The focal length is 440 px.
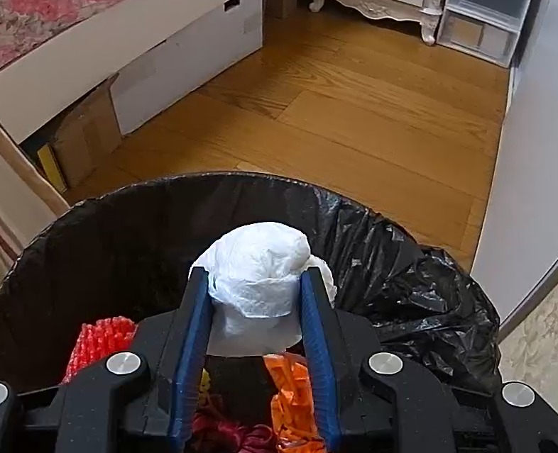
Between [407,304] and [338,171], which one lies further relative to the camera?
[338,171]

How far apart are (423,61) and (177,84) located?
887 millimetres

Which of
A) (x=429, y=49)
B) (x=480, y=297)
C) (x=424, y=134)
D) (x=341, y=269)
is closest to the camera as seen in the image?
(x=480, y=297)

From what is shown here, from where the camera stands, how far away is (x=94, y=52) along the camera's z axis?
83.6 cm

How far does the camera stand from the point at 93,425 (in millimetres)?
63

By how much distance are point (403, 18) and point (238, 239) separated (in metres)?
1.681

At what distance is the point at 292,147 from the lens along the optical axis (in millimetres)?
1139

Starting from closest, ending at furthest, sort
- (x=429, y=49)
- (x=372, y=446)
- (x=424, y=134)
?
(x=372, y=446), (x=424, y=134), (x=429, y=49)

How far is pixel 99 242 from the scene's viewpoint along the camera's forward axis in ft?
0.912

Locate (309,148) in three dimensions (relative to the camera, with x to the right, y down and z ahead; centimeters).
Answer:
(8.2, -20.5, 114.2)

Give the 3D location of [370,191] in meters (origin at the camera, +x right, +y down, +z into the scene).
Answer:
(0.223, -0.084, 1.057)

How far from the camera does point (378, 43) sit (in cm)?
151.9

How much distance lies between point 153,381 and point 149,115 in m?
1.201

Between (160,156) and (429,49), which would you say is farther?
(429,49)

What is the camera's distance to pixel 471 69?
1.455 meters

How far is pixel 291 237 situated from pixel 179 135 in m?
1.093

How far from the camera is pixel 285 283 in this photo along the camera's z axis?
117mm

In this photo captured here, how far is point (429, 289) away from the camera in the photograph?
0.234 m

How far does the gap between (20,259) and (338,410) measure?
9.15 inches

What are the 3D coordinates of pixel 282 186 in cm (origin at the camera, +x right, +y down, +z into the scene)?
(0.3, -2.6, 28.9)

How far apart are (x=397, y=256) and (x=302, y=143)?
0.935 metres

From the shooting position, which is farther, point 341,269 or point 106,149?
point 106,149

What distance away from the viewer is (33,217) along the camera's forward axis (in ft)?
1.278
